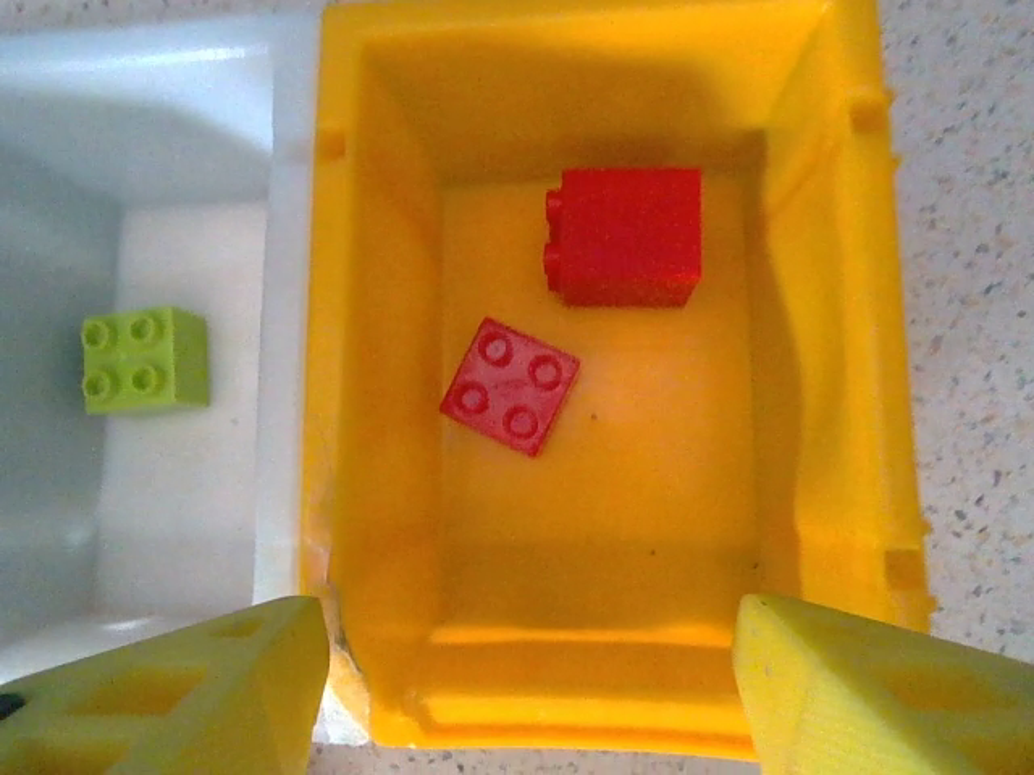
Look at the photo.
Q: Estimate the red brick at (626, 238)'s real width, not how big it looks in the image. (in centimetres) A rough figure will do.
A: My estimate is 4 cm.
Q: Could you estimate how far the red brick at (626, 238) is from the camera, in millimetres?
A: Depth: 174 mm.
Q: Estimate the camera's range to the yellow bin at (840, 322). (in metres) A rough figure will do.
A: The depth is 0.13 m.
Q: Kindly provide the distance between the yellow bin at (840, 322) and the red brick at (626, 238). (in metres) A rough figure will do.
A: Somewhere around 0.06 m.
